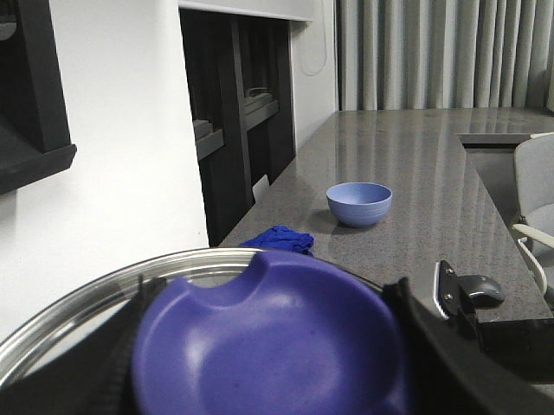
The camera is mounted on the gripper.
The photo places the spot at 447,94 at a depth of 242.6 centimetres.
Ranking the spot at 61,72 and the spot at 182,174 by depth, the farther comes out as the spot at 182,174.
The 3D distance between the spot at 61,72 and the spot at 182,174 comes to 30.9 centimetres.
Seen from the camera, the spot at 546,38 lies further off than the spot at 170,103 by about 150.6 centimetres.
The 3D distance between the spot at 447,94 and the spot at 170,103 comes to 209.8 centimetres.
